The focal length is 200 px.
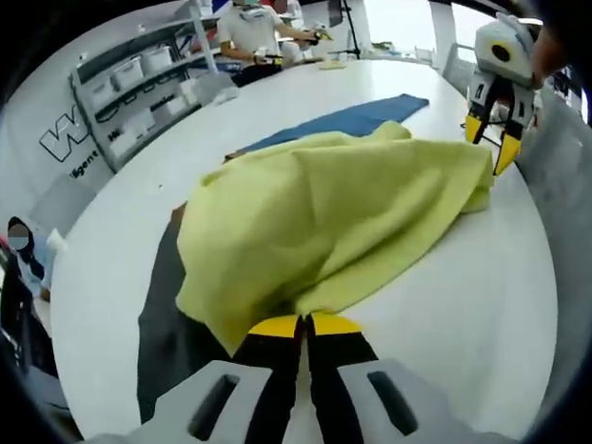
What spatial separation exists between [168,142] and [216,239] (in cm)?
64.7

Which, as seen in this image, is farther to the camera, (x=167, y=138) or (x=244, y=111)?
(x=167, y=138)

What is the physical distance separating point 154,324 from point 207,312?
9.1 centimetres

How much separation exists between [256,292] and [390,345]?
0.285 ft

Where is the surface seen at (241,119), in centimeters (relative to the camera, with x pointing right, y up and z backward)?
(-13.8, 25.8, -45.2)

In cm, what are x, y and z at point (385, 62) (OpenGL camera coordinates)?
(69.3, 123.9, -109.0)

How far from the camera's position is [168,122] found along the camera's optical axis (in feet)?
5.315

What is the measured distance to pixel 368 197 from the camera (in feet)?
0.426

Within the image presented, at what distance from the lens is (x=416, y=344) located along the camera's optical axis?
0.091 m

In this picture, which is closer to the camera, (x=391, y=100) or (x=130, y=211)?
(x=130, y=211)

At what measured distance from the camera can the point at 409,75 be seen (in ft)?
2.010

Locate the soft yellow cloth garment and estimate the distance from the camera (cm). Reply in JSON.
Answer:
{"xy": [342, 213], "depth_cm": 12.8}

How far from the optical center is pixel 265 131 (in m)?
0.346

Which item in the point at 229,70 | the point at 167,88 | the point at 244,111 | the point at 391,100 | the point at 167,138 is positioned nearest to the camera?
the point at 391,100

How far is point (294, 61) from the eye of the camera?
60.12 inches

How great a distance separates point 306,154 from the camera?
11.9 cm

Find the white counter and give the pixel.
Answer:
(465, 309)

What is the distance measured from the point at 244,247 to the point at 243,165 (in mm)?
53

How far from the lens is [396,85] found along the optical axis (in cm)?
48.0
